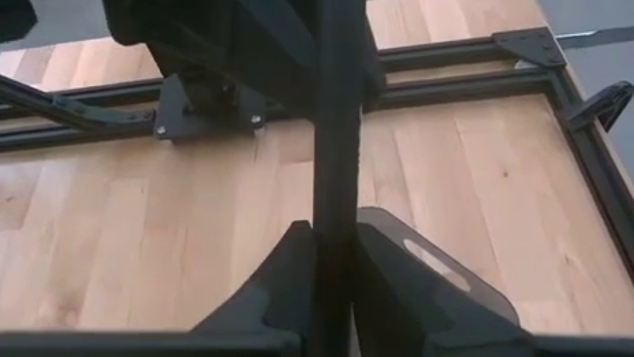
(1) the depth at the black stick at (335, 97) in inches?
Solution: 3.7 inches.
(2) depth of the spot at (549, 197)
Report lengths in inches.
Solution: 16.7 inches.
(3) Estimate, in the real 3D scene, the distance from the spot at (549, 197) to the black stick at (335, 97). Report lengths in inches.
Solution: 15.5 inches.
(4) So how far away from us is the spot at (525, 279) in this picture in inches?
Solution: 15.1 inches.
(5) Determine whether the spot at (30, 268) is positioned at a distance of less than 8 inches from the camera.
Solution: No.
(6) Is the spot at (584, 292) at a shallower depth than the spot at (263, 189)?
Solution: Yes.
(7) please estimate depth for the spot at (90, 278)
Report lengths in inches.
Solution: 16.5 inches.
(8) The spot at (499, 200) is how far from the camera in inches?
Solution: 16.8 inches.
